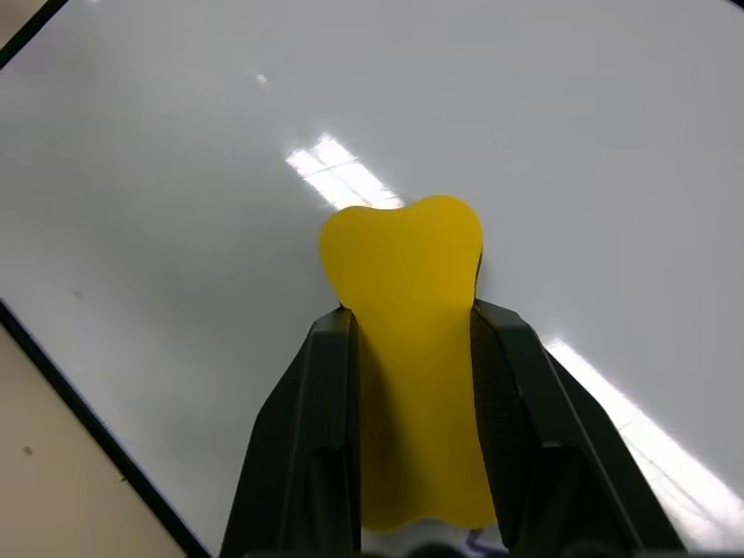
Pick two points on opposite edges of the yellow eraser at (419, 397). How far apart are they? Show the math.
Actual size: about 6.4 cm
Edge pixels: (396, 209), (435, 519)
Size in the image = sqrt((435 - 396)^2 + (519 - 209)^2) = 312 px
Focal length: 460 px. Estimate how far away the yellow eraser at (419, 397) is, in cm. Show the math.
Distance from the camera = focal length * actual size / size in the image = 460 * 6.4 / 312 = 9.4 cm
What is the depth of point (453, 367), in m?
0.094
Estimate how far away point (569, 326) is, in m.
0.112
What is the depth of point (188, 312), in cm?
12.0
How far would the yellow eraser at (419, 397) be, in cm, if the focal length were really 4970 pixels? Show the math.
Distance from the camera = focal length * actual size / size in the image = 4970 * 6.4 / 312 = 101.9 cm
